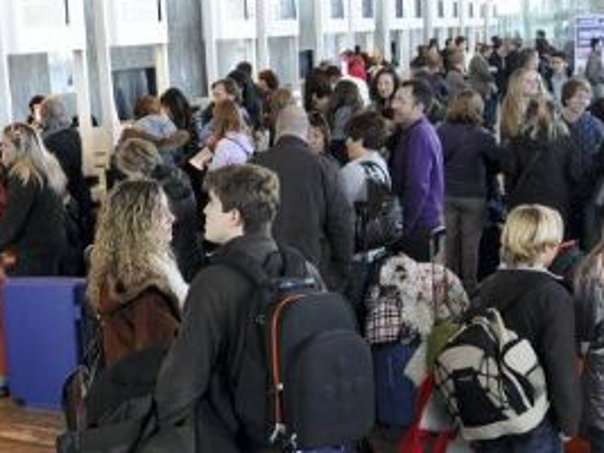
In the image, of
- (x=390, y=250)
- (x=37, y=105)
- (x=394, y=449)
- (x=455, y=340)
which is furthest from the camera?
(x=37, y=105)

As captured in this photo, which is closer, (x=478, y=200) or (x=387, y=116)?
(x=478, y=200)

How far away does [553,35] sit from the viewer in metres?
33.3

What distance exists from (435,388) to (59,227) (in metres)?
2.99

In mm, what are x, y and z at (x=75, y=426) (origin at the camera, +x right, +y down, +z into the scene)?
(-779, 690, 3707)

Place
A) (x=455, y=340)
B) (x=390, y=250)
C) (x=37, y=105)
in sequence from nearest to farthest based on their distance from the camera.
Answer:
(x=455, y=340)
(x=390, y=250)
(x=37, y=105)

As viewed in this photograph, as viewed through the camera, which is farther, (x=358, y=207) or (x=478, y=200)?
(x=478, y=200)

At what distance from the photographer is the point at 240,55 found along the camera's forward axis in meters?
14.0

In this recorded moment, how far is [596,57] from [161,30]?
780 cm

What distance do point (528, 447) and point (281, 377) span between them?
1.08 m

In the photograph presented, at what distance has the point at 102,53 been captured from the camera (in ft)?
26.3

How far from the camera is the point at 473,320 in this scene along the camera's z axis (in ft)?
11.1

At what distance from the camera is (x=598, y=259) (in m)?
3.72

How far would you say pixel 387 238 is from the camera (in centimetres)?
551

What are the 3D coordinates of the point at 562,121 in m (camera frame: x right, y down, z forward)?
(1.61, -0.65, 6.70)

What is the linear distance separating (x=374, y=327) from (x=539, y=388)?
1.70m

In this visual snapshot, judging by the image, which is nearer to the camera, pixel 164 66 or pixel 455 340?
pixel 455 340

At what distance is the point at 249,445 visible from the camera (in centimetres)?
283

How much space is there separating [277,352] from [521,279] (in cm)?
102

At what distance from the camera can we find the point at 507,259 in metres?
3.51

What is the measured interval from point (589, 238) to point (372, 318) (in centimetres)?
244

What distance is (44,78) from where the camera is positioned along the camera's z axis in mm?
10252

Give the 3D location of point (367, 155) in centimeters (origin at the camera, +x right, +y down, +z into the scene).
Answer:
(34, -37, 566)
